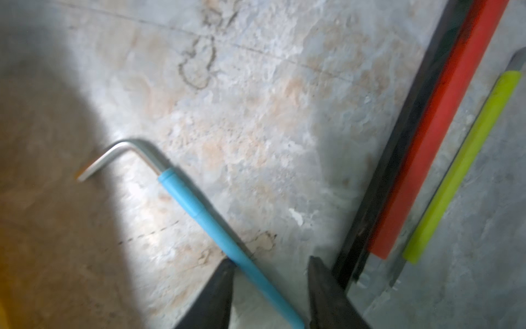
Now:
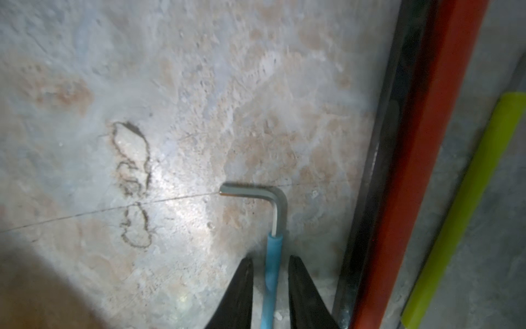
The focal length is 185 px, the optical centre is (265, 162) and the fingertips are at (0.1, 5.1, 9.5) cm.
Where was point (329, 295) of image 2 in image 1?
[351, 210]
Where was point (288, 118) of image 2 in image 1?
[366, 22]
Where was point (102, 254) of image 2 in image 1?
[146, 78]
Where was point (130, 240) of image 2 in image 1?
[185, 73]
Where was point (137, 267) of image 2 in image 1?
[179, 109]
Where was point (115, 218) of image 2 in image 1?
[181, 43]
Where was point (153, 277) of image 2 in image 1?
[191, 128]
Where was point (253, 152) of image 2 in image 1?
[331, 37]
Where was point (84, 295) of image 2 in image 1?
[99, 121]
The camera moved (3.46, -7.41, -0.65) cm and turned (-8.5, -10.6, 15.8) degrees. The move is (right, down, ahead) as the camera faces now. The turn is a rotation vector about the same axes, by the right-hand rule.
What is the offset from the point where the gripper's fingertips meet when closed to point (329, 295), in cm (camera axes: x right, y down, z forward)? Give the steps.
Match in image 1: (351, 210)
Lens distortion: small
Without the rotation = (351, 210) rotated by (8.5, 10.6, -15.8) degrees = (402, 153)
Shift in y = 153 - 295 = -142 px
Pixels from centre = 153 - 162 = -9 px
Depth = (focal length × move down - pixels from centre × move ahead) / shift = (185 × (-7.41) - (-9) × (-0.65)) / (-142) = (-1370.85 - 5.85) / (-142) = -1376.7 / (-142) = 9.7 cm
Right of the camera ≈ 3.3 cm
Down from the camera ≈ 6.5 cm
From the fingertips = (right, down, depth) - fingertips = (3.3, 6.5, 9.7) - (0.1, 5.1, 9.5) = (3.2, 1.4, 0.2) cm
Between the fingers? maybe
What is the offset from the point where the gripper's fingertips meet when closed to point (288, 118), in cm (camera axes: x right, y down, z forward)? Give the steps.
Match in image 1: (366, 22)
Lens distortion: small
Without the rotation = (366, 22) rotated by (8.5, 10.6, -15.8) degrees = (376, -85)
Shift in y = -85 - 118 = -203 px
Pixels from centre = -85 - 162 = -247 px
Depth = (focal length × move down - pixels from centre × move ahead) / shift = (185 × (-7.41) - (-247) × (-0.65)) / (-203) = (-1370.85 - 160.55) / (-203) = -1531.4 / (-203) = 7.5 cm
Right of the camera = (x - centre x) × depth / focal length = (288 - 265) × 7.5 / 185 = 0.9 cm
Down from the camera = (y - centre y) × depth / focal length = (118 - 162) × 7.5 / 185 = -1.8 cm
From the fingertips = (right, down, depth) - fingertips = (0.9, -1.8, 7.5) - (0.1, 5.1, 9.5) = (0.8, -6.9, -2.0) cm
Between the fingers? no
